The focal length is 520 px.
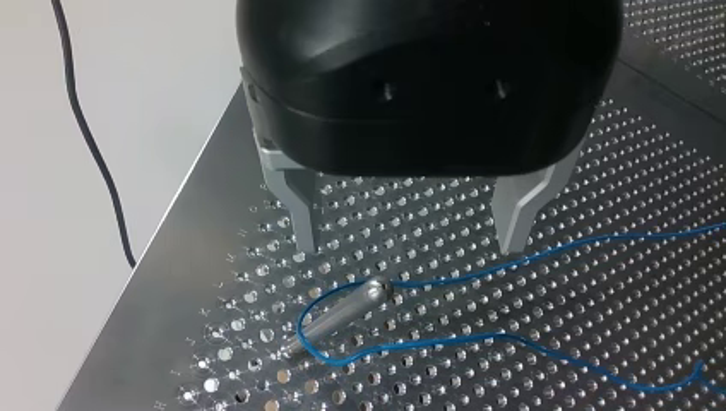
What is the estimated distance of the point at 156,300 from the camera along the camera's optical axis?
1.078ft

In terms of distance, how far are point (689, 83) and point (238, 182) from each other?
56.5cm

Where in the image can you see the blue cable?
(516, 264)

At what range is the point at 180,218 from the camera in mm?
352

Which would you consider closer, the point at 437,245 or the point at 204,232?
the point at 204,232

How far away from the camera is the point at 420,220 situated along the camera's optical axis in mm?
423

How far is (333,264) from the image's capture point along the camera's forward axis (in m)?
0.38

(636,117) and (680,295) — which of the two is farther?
(636,117)

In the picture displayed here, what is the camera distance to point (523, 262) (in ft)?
1.46

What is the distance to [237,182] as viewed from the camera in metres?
0.38

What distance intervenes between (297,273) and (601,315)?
272mm

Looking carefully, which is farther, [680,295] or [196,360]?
[680,295]

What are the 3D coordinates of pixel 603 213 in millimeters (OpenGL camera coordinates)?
(225, 8, -500)

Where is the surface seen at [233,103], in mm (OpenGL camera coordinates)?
(-103, 90, -398)

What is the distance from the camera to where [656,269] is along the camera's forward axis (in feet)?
1.64

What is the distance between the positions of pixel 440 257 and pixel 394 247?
40 mm

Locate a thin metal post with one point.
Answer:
[338, 315]

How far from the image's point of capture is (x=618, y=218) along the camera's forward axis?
19.91 inches

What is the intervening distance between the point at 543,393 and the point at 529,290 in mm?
82
